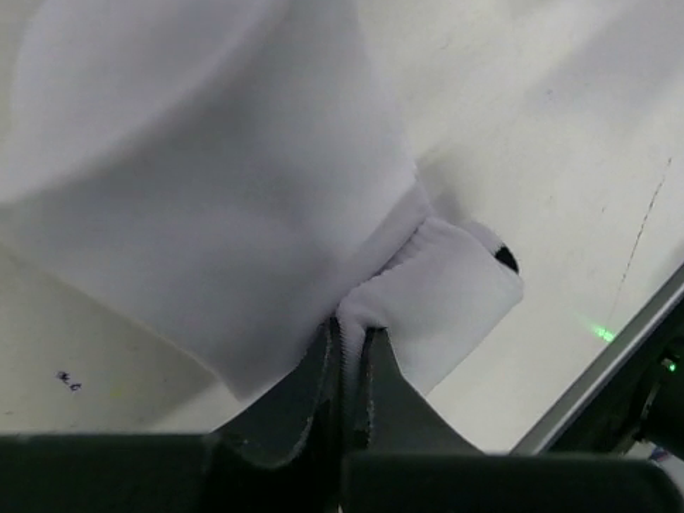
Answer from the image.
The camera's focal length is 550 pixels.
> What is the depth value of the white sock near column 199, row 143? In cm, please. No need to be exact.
12 cm
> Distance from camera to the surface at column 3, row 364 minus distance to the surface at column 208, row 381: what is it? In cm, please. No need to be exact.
-3 cm
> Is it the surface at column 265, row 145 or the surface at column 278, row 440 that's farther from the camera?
the surface at column 265, row 145
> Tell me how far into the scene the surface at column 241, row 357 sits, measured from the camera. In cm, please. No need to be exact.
15 cm
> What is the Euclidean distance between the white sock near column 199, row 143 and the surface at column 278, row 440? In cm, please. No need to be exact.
7 cm
